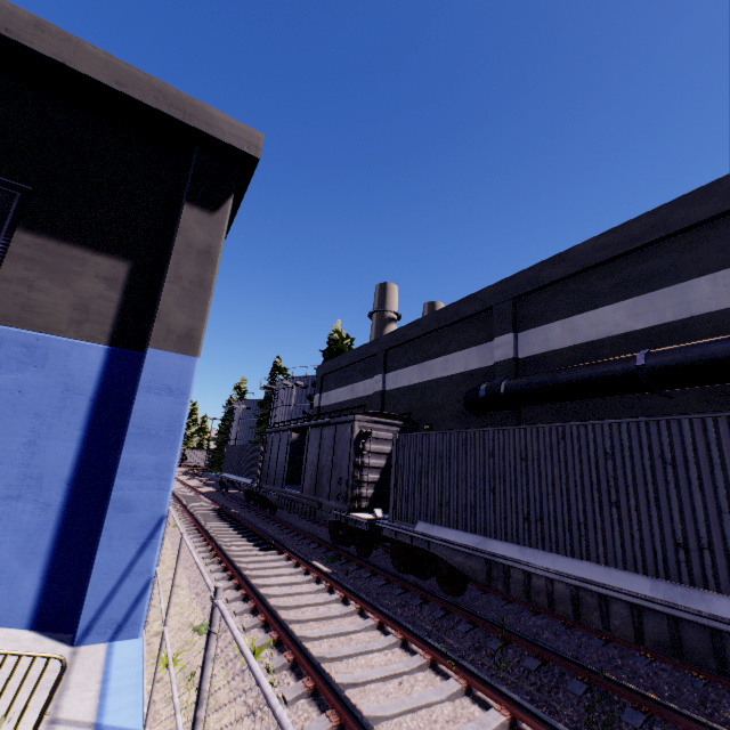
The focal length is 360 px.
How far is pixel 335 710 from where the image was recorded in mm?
4492

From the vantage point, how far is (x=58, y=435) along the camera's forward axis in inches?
260

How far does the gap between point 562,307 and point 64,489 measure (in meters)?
14.5

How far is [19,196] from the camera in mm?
7035

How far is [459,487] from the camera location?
29.7 feet

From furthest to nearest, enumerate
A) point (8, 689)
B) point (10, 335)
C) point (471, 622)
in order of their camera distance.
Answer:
1. point (471, 622)
2. point (10, 335)
3. point (8, 689)

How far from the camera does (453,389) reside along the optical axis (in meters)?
16.6

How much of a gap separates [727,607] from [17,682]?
9167 millimetres

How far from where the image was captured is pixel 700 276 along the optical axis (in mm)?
9641

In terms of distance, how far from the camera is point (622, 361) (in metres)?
9.52

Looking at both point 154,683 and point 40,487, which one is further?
point 40,487

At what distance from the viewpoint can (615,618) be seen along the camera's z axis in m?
5.70

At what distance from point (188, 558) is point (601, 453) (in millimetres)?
11698

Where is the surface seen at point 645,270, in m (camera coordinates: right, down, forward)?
(8.31, -2.79, 10.83)

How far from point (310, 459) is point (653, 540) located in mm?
12563

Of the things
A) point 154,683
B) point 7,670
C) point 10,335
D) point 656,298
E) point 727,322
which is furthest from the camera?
point 656,298

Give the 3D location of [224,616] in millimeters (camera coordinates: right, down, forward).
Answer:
(-906, 1618, 2348)

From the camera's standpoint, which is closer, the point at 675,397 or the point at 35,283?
the point at 35,283

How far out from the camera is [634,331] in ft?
35.2

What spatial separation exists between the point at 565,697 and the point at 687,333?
9.03 metres

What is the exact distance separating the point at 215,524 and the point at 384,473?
29.4 ft

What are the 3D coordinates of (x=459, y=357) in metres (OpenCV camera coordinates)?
(4.32, -0.34, 16.75)

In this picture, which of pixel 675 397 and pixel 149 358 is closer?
pixel 149 358
